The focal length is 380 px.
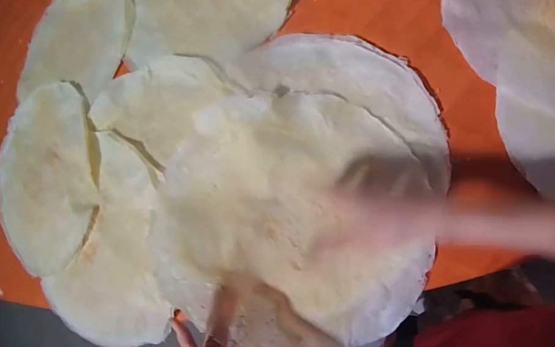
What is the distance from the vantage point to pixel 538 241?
257mm

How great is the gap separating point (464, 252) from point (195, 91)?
1.448 ft

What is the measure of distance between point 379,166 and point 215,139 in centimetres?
22.3

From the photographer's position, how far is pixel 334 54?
0.50m

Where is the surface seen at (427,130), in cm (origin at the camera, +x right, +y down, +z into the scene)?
(18.8, -5.3, 44.5)

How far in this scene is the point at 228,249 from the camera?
19.06 inches

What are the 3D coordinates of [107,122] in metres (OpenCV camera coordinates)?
(-0.301, -0.074, 0.605)

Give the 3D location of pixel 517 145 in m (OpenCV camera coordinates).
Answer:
(0.301, -0.029, 0.409)

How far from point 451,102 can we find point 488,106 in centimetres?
5.0

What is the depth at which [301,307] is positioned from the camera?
460 millimetres

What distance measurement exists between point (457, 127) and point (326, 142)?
0.559ft

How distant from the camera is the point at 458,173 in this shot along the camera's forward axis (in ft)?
1.40

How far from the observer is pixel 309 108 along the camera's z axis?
499mm

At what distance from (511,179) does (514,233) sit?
0.17 meters

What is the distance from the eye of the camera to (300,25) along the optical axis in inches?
21.12

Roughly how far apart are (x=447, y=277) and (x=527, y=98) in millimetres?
262

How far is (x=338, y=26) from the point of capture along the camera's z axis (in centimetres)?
51.7

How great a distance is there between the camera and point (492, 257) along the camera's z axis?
41.4cm
